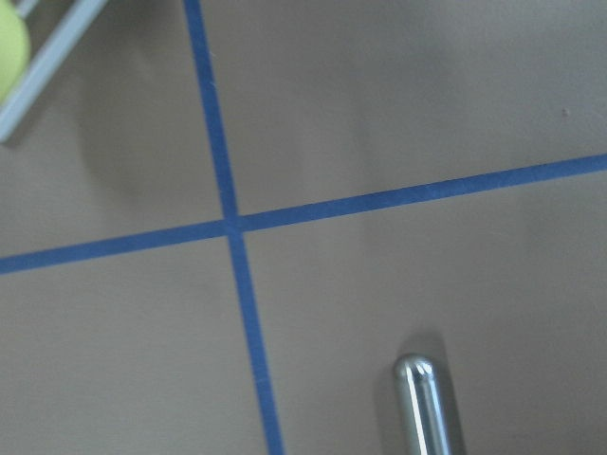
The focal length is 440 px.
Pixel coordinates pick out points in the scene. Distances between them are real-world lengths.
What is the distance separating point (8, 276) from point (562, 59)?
35.3cm

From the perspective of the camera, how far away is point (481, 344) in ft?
0.851

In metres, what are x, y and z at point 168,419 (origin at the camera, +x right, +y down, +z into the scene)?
(-0.080, 0.112, 0.261)

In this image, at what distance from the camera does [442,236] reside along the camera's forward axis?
26.0cm

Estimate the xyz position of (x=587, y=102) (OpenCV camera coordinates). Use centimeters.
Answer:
(16.7, -7.5, 25.9)

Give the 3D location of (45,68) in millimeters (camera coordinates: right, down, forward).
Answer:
(-152, -95, 257)

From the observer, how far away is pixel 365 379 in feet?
0.848

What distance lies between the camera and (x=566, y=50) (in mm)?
258

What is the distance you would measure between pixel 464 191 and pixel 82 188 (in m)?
0.226

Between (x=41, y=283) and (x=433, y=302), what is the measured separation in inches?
9.17

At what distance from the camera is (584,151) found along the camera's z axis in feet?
0.849

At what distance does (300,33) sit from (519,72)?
0.131 meters

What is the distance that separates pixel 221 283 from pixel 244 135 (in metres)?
0.089

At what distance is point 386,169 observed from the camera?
0.260m

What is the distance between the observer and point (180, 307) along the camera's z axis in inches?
10.29

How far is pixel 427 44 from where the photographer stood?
0.850 ft

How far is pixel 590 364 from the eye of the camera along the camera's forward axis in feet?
0.850

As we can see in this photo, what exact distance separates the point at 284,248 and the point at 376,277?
57mm
